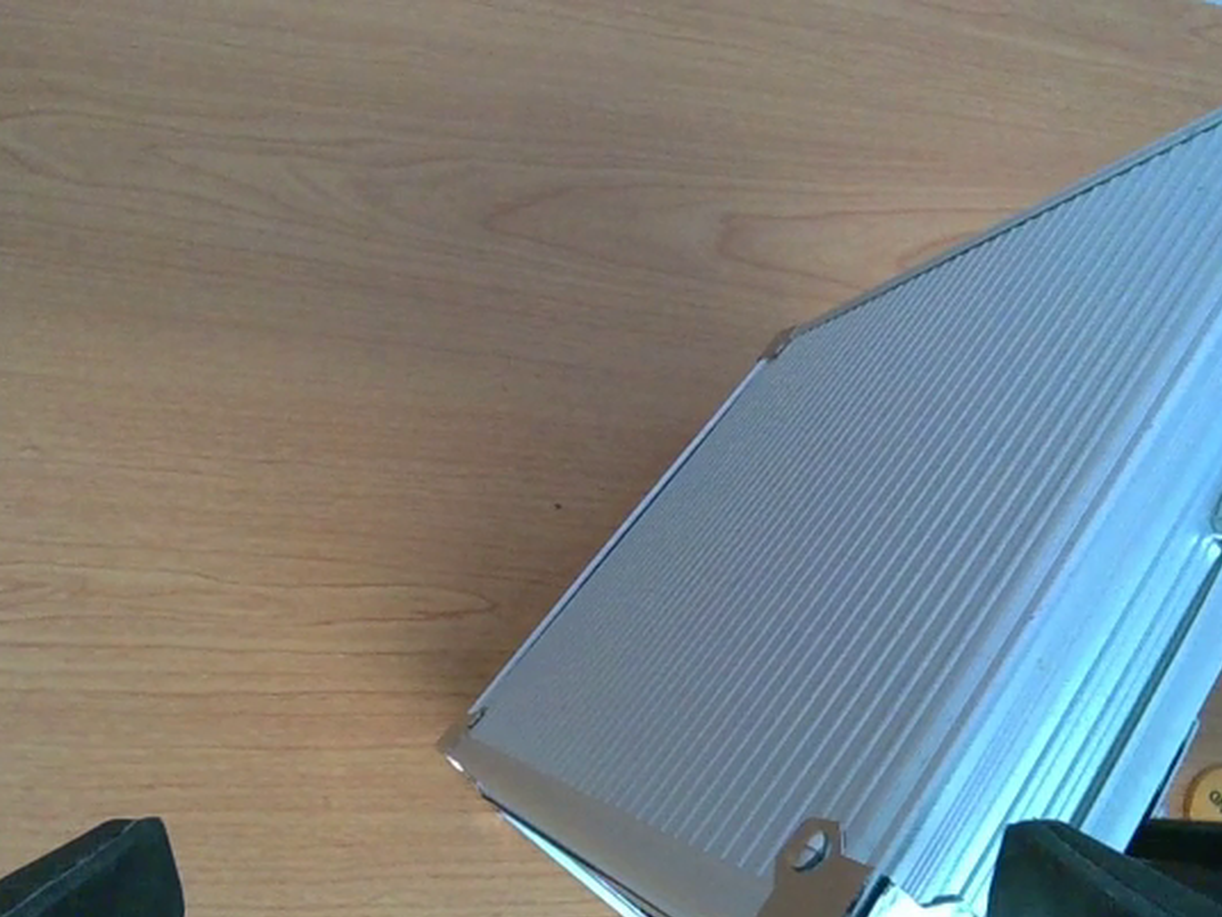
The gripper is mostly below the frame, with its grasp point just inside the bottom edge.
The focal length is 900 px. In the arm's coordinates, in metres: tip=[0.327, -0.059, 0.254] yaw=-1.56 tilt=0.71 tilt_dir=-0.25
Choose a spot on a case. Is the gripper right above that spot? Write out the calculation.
Case: pixel (933, 594)
Spot straight below the gripper: (437, 808)
Error right in the picture ≈ 0.060 m
Error up in the picture ≈ 0.037 m
Picture right, in the arm's axes = (cos(yaw), sin(yaw)) = (cos(-1.56), sin(-1.56)) = (0.011, -1.000)
Picture up, in the arm's axes = (-sin(yaw), cos(yaw)) = (1.000, 0.011)
Move = error right × picture right + error up × picture up = 0.060 × (0.011, -1.000) + 0.037 × (1.000, 0.011) = (0.038, -0.060) m
New position = tip + move = (0.327, -0.059) + (0.038, -0.060) = (0.365, -0.119) m
Length of the move = √(0.038² + (-0.060)²) = 0.071 m
Lined up (within 0.02 m)? 0.071 ≥ 0.02, so no
